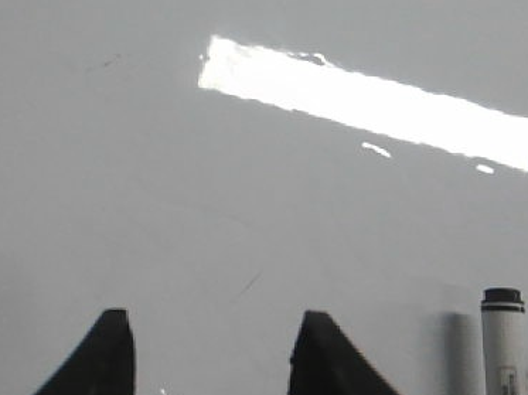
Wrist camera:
Measure how far the marker at 508,388 is from the gripper's fingertips.
Options: 9.2 cm | 2.6 cm | 17.4 cm | 4.9 cm
Answer: 17.4 cm
